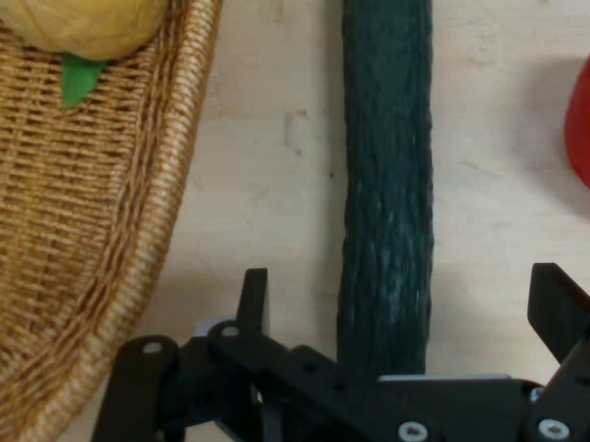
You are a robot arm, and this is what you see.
How much distance separates the camera from the cucumber seen at (386, 178), in metres? Return JSON. Answer: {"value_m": 0.222}
Along the viewing direction, how far away is the spot at pixel (589, 213), in metres? Return JSON. Answer: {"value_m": 0.247}
What's the depth of the spot at pixel (277, 145) in this frame, in metres? Return JSON. Answer: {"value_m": 0.264}
The spot at pixel (37, 242) — depth, in metres? Return JSON. Answer: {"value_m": 0.256}
dist the spot at pixel (26, 363) to the cucumber seen at (386, 178), in metres? Return JSON. Answer: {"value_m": 0.161}
Estimate the camera's range to the spot at pixel (330, 324). [metres] Return JSON. Answer: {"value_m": 0.244}
